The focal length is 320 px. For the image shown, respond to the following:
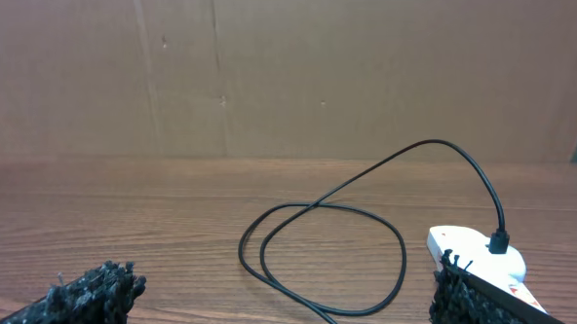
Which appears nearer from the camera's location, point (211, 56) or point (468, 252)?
point (468, 252)

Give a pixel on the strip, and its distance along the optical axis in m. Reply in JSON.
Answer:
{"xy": [470, 246], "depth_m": 0.305}

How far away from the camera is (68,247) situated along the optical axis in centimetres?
40.1

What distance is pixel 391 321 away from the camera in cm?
29.4

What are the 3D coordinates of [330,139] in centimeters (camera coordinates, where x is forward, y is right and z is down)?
(62.8, 8.4, -4.4)

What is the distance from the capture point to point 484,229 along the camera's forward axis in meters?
0.418

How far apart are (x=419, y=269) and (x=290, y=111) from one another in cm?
36.7

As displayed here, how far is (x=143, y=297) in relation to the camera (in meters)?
0.327

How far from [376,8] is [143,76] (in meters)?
0.444

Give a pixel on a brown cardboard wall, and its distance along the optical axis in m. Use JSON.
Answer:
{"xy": [289, 70], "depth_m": 0.583}

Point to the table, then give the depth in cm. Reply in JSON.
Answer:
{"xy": [285, 307], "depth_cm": 31.1}

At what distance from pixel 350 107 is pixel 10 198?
23.97 inches

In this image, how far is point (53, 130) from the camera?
0.671 m

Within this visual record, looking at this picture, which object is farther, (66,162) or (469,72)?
(66,162)

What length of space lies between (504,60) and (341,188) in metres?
0.359

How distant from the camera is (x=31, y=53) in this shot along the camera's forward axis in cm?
60.8

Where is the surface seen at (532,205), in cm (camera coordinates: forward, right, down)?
(46.9, 36.5, 6.6)

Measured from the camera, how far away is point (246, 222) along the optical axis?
17.54 inches

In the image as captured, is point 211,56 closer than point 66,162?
Yes

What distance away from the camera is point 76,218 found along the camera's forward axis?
0.462m
